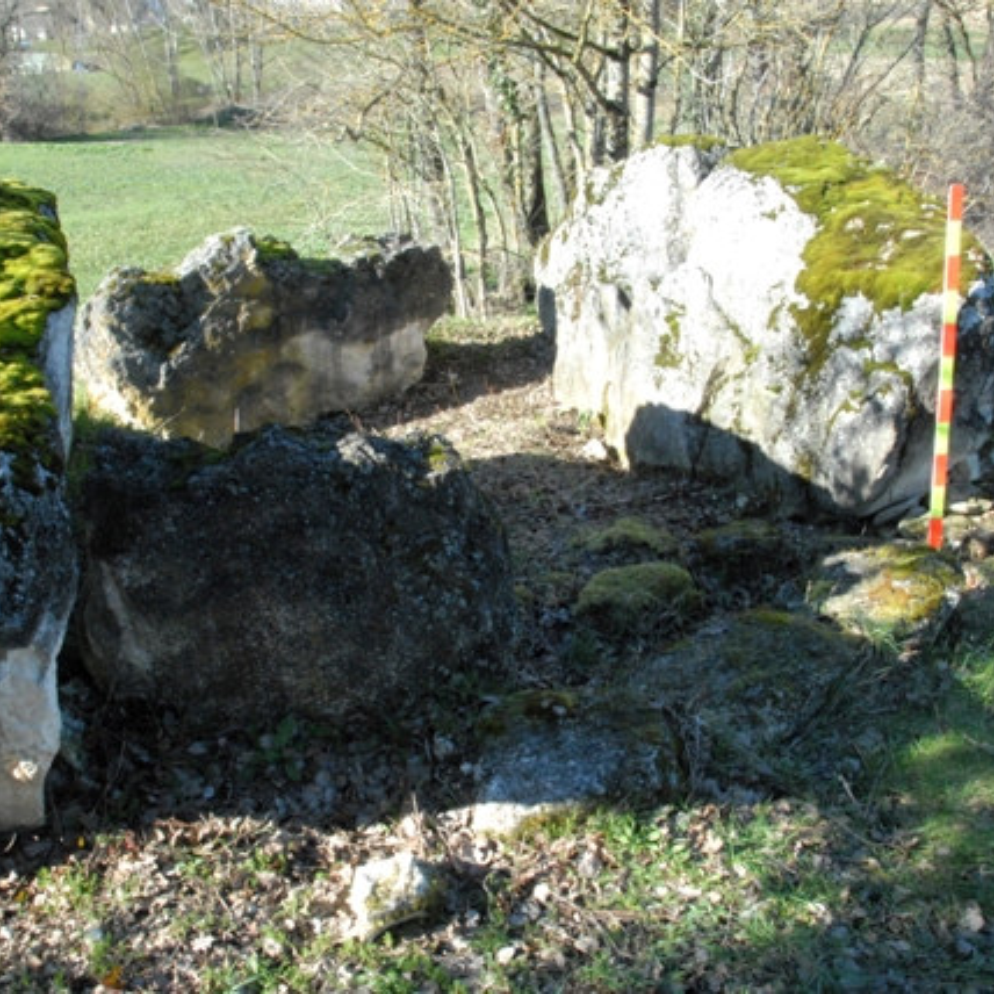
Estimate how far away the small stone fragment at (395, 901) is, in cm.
356.2
